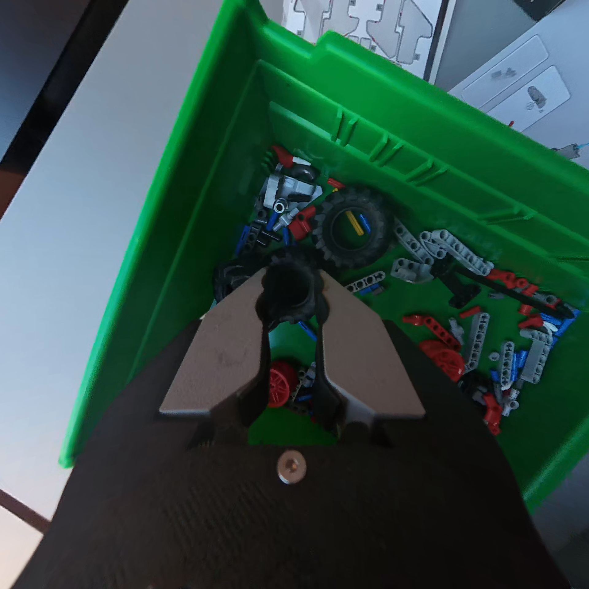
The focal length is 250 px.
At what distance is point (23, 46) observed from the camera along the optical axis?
0.175 m

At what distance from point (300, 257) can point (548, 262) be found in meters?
0.147

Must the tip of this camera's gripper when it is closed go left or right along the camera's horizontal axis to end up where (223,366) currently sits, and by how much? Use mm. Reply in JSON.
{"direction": "left", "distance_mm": 21}

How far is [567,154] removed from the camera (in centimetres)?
17.2

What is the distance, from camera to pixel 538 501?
173mm

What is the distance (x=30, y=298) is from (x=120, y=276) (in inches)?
7.50

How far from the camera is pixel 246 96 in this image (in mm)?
112

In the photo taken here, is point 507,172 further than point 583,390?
No

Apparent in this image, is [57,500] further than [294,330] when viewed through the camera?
Yes

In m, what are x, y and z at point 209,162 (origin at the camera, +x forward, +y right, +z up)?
(0.111, -0.038, 0.059)

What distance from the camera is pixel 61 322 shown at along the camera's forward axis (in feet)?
0.703

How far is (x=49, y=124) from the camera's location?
0.186 meters

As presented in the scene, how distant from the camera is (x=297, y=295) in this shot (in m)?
0.172

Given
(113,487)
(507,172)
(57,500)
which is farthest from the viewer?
(57,500)

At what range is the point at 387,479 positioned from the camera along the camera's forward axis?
0.048 meters

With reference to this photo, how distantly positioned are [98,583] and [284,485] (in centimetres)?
3.0

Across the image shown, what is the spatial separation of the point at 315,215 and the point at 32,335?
0.869 feet

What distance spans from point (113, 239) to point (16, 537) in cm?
33.9

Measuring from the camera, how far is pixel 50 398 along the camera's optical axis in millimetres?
229

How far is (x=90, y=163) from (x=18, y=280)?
11.8cm

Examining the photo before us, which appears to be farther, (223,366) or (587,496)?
(587,496)

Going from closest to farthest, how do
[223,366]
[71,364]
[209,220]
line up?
[223,366], [209,220], [71,364]

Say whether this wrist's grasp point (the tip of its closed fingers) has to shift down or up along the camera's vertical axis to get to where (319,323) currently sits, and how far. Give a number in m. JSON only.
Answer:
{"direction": "down", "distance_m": 0.028}

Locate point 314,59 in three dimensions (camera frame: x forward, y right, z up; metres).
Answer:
(0.091, 0.007, 0.086)

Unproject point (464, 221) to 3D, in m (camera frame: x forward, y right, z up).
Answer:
(0.147, 0.101, 0.044)

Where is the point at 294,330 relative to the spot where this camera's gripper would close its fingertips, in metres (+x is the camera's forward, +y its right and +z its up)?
(0.055, 0.001, -0.045)

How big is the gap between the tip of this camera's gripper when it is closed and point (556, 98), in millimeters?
213
